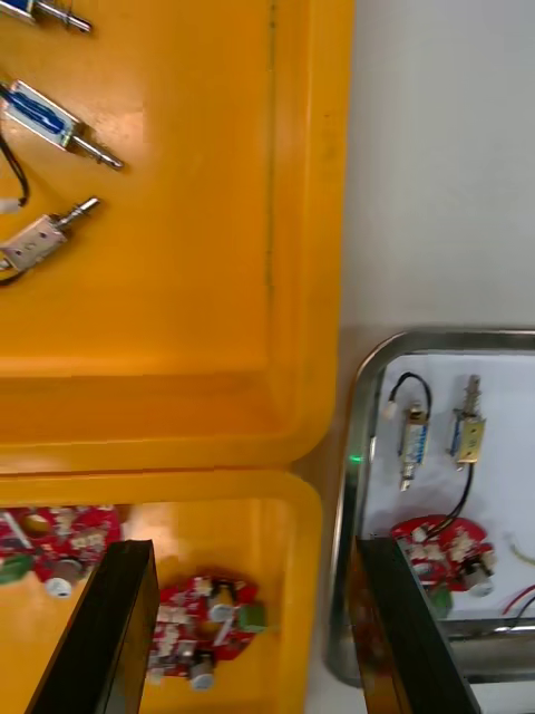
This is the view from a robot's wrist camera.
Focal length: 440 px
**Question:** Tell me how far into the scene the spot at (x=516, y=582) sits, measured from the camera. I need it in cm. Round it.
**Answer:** 32 cm.

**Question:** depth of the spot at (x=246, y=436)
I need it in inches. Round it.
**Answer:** 8 in.

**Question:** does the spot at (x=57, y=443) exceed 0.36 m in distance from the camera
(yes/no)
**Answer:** No.

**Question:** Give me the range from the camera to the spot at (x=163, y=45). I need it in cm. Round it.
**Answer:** 20 cm.

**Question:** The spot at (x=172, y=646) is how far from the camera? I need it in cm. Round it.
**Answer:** 29 cm.

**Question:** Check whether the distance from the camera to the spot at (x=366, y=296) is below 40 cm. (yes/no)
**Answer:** Yes.

